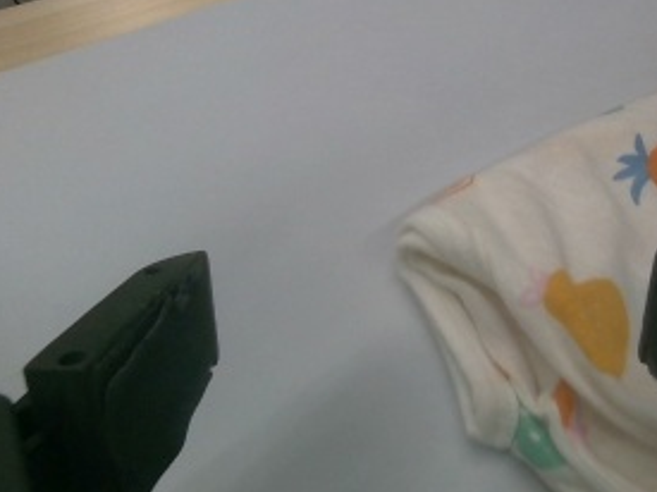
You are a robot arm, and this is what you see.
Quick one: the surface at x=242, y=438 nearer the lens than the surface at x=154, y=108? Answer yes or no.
yes
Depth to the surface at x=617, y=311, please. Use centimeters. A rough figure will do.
12 centimeters
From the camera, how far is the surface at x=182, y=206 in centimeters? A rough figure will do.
18 centimeters
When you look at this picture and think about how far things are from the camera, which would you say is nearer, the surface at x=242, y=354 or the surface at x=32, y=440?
the surface at x=32, y=440
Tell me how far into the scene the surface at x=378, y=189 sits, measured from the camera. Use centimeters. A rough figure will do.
18 centimeters
